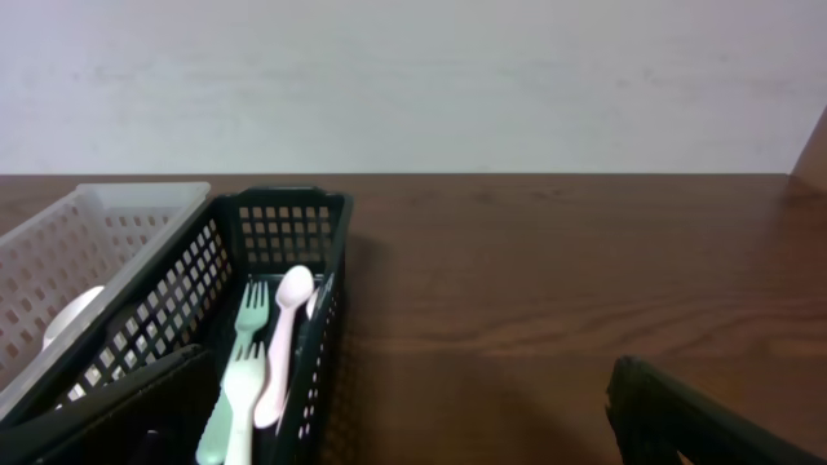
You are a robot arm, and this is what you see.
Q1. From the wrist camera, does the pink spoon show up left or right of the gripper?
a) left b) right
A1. a

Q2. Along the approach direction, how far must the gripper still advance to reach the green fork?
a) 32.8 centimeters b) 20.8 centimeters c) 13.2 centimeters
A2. b

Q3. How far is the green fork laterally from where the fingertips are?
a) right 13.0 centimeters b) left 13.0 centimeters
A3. b

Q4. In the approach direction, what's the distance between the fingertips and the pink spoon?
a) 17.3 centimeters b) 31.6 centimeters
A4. a

